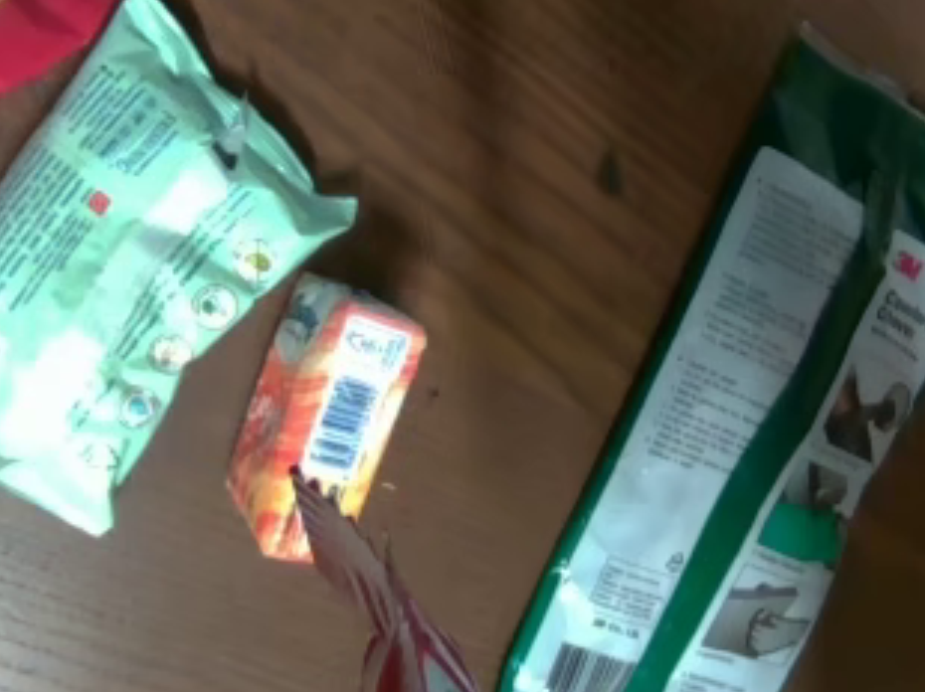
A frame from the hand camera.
Q: Depth to the small orange box, please.
A: 262 mm
Q: Quick question, how long is the small orange box?
A: 77 mm
